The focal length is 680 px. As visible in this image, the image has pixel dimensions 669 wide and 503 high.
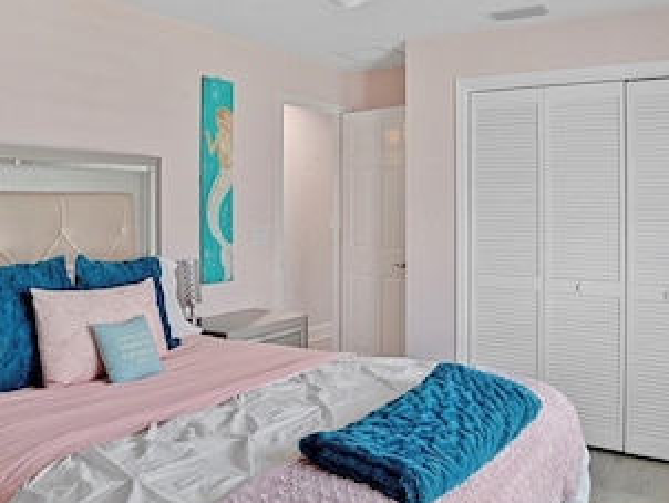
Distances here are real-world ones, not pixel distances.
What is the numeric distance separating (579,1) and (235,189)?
7.48ft

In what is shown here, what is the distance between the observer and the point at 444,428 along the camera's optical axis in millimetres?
1771

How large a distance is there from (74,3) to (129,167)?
838 mm

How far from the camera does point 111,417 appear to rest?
2.08 meters

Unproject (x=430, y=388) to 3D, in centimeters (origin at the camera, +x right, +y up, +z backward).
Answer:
(29, -41, -209)

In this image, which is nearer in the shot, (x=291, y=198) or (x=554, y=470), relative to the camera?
(x=554, y=470)

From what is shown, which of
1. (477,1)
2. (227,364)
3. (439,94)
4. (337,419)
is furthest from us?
(439,94)

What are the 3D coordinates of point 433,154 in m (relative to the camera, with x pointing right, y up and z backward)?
(0.63, 0.63, -4.36)

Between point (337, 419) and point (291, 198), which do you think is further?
point (291, 198)

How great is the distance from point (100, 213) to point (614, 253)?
2784 millimetres

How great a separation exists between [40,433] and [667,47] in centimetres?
352

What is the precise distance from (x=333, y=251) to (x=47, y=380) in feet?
10.5

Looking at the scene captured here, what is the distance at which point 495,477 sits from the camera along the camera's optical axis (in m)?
1.79

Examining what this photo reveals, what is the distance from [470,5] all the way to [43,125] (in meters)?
2.25

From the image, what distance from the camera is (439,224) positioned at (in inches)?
172

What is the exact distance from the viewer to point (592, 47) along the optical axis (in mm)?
3825

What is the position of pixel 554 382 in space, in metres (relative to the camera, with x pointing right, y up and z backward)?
(1.30, -0.77, -4.05)

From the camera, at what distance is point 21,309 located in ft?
8.28

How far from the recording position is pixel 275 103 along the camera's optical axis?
4.65m

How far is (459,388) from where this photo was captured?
2093mm

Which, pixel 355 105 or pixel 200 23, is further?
pixel 355 105

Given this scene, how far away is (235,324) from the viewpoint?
391 centimetres

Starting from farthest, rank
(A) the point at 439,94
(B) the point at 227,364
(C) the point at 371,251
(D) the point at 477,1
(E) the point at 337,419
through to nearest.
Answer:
(C) the point at 371,251 → (A) the point at 439,94 → (D) the point at 477,1 → (B) the point at 227,364 → (E) the point at 337,419
